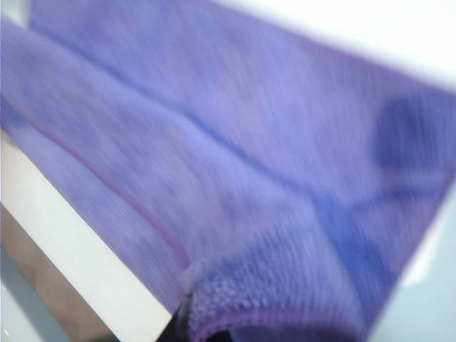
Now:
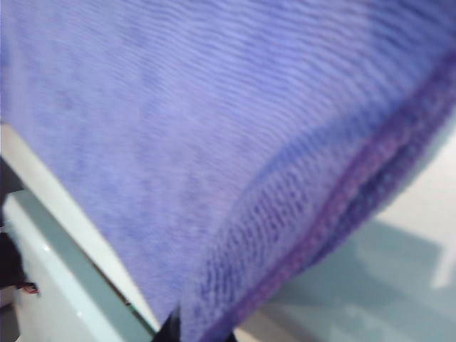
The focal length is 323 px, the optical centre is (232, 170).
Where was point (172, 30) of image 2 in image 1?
[244, 97]
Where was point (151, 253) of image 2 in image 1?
[168, 268]
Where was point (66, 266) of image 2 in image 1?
[12, 292]
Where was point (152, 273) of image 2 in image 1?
[164, 287]
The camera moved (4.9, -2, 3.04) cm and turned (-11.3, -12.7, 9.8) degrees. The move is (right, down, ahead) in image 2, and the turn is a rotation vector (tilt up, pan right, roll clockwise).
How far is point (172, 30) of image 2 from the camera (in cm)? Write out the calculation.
Same point in image 1: (244, 97)
Lens distortion: small
Corrected for the turn = (244, 97) rotated by (11.3, 12.7, -9.8) degrees = (301, 15)
Disparity in x = 301 − 172 = 129 px
Pixels from centre = 301 − 232 = 69 px
Depth = (focal length × move right − pixels from centre × move ahead) / disparity = (323 × 4.9 − 69 × 3.04) / 129 = (1582.7 − 209.76) / 129 = 1372.94 / 129 = 10.6 cm
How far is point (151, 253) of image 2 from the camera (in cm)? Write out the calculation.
Same point in image 1: (168, 268)
Lens distortion: small
Corrected for the turn = (168, 268) rotated by (11.3, 12.7, -9.8) degrees = (253, 204)
Disparity in x = 253 − 151 = 102 px
Pixels from centre = 253 − 232 = 21 px
Depth = (focal length × move right − pixels from centre × move ahead) / disparity = (323 × 4.9 − 21 × 3.04) / 102 = (1582.7 − 63.84) / 102 = 1518.86 / 102 = 14.9 cm
